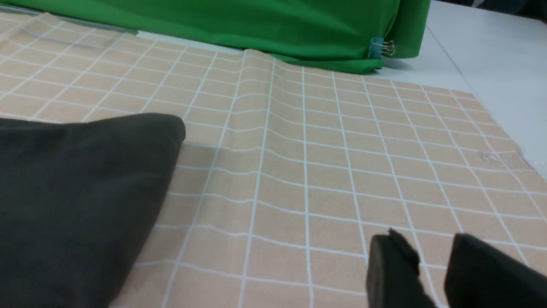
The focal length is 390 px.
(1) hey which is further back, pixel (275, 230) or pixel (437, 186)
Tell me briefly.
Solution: Farther: pixel (437, 186)
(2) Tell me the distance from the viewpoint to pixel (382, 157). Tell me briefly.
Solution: Looks like 43 cm.
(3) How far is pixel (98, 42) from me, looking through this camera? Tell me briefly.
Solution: The depth is 55 cm.
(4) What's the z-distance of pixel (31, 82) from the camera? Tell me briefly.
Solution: I'd estimate 44 cm.
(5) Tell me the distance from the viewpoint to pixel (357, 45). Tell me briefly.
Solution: Roughly 62 cm.
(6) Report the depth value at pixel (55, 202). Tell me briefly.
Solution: 29 cm.
